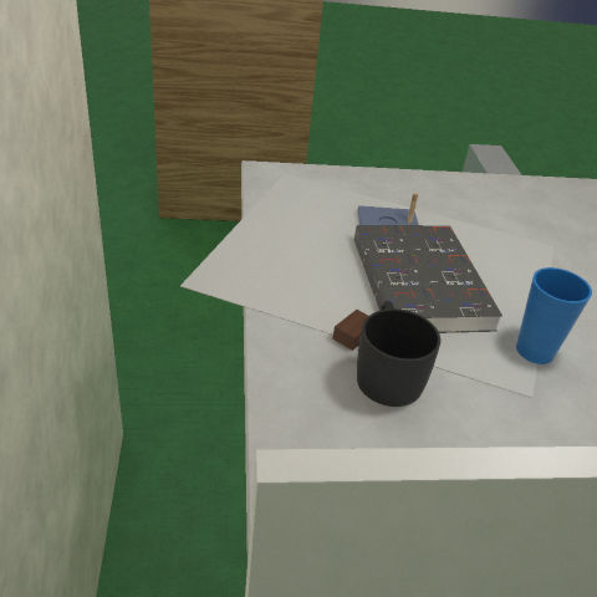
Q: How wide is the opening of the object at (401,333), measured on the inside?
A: 8.2 cm
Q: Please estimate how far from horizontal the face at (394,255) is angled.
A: 0°
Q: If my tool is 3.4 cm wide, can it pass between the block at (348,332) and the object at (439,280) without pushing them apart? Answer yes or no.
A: no
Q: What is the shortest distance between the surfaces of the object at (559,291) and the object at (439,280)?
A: 2.7 cm
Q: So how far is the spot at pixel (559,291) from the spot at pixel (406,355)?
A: 21.2 cm
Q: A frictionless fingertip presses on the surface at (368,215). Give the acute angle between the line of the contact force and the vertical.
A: 0°
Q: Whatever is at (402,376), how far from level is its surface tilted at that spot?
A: 89°
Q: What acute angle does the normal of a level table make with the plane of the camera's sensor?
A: 38°
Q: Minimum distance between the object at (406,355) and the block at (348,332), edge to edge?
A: 0.9 cm
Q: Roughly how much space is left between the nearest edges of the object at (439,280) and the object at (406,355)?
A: 1.0 cm
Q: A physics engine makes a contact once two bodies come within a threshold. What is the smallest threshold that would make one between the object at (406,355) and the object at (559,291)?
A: 13.4 cm
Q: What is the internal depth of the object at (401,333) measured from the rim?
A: 7.2 cm
